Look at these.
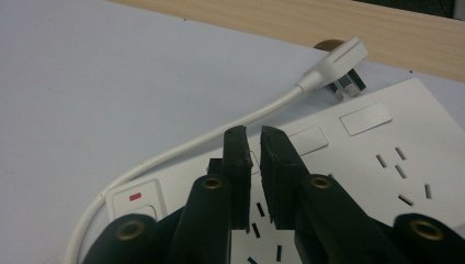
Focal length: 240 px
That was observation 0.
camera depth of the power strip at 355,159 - 137 millimeters.
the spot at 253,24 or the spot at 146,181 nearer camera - The spot at 146,181.
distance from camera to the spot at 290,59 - 200 millimeters.
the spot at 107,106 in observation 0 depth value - 194 millimeters.
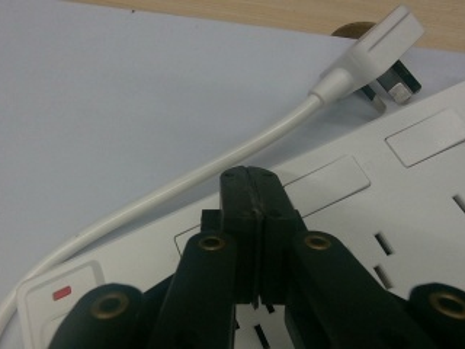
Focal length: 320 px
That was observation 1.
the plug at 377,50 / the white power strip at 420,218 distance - 68 millimeters.
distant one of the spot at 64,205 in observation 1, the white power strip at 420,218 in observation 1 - The spot at 64,205 in observation 1.
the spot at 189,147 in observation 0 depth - 161 millimeters.
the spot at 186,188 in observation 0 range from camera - 137 millimeters.
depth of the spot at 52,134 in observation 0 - 186 millimeters.
